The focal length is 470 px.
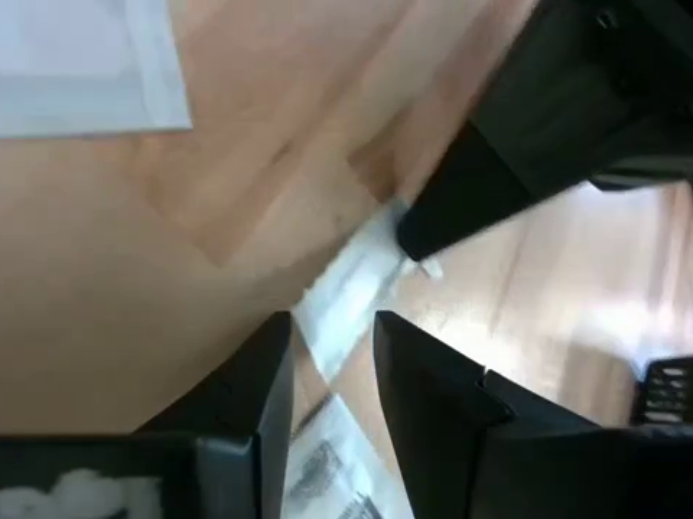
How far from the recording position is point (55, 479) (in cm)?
3.4

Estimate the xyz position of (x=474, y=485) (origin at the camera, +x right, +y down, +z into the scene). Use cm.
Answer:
(1.7, 3.0, 6.3)

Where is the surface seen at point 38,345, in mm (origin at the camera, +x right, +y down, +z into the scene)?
(-49, 14, 70)

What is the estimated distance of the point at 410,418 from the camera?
0.084 m

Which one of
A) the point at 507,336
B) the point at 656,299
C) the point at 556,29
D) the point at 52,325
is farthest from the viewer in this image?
the point at 656,299

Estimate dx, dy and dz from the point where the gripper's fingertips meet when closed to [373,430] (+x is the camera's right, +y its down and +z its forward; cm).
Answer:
(0.7, 2.7, 1.4)

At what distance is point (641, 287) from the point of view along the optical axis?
0.971 ft

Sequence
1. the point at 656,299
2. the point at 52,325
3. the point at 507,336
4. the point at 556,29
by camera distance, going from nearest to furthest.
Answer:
the point at 52,325, the point at 556,29, the point at 507,336, the point at 656,299

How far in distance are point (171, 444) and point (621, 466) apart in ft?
0.116

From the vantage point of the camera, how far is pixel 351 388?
4.70 inches

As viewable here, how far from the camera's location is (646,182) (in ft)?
0.458

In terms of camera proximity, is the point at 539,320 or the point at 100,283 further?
the point at 539,320

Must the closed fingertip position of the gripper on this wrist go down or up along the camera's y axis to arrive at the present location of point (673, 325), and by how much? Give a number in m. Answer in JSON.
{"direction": "down", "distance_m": 0.027}

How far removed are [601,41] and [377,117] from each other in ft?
0.176

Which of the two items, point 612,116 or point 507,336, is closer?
point 612,116

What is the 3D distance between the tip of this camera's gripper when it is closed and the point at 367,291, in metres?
0.019

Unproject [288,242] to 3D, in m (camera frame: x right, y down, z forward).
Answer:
(-0.014, -0.004, 0.107)

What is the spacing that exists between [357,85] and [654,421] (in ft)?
0.787

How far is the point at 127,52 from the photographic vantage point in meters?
0.083

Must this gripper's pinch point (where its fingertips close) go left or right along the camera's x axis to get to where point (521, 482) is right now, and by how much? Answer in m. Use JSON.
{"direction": "right", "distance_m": 0.019}

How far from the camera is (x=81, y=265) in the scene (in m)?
0.076

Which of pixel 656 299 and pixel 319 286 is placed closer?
pixel 319 286

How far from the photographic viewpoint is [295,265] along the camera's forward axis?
10.9 cm

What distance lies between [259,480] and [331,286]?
61mm

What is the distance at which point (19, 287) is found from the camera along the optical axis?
0.226ft

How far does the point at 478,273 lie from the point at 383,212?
0.051 m
